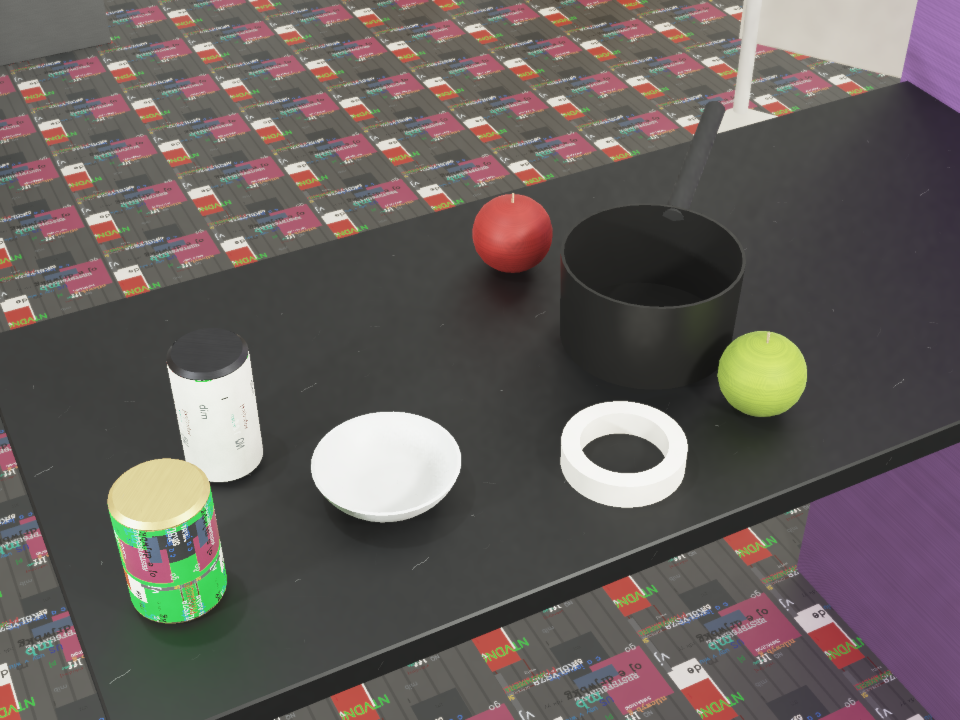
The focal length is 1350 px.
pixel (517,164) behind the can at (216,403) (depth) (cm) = 223.1
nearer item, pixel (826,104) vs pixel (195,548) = pixel (195,548)
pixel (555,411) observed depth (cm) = 122.1
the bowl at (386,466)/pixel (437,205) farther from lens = pixel (437,205)
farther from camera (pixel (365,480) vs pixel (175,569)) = pixel (365,480)
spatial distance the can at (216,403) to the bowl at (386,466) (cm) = 16.0
